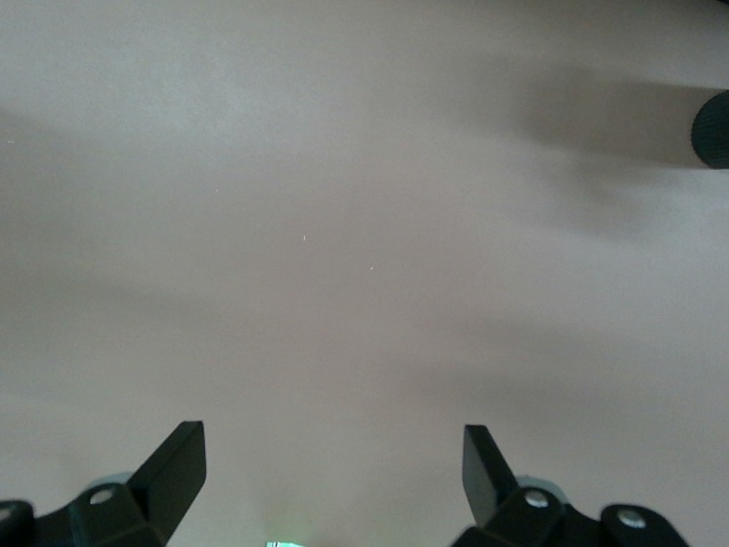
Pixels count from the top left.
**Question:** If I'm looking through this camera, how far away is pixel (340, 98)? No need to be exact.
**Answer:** Roughly 56 cm.

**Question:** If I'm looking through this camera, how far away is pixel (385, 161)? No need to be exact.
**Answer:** Roughly 57 cm.

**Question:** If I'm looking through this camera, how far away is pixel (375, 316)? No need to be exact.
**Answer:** Roughly 61 cm.

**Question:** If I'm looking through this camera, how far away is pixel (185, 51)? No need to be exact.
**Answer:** Roughly 55 cm.

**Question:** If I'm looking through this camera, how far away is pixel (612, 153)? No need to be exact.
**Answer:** Roughly 56 cm.

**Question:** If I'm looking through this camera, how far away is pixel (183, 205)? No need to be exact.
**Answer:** Roughly 59 cm.

